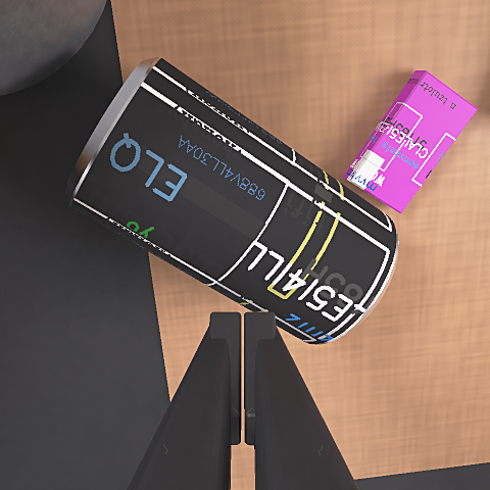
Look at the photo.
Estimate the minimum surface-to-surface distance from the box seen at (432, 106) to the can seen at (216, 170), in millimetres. 9
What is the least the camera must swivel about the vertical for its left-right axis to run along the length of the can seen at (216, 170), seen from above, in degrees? 35
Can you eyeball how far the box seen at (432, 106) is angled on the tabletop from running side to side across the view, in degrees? 58
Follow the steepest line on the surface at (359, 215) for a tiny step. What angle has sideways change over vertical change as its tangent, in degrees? 34
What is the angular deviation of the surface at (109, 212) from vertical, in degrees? 50
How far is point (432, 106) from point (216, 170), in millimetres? 112
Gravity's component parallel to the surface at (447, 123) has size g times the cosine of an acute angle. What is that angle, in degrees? 90
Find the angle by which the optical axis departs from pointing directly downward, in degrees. 20
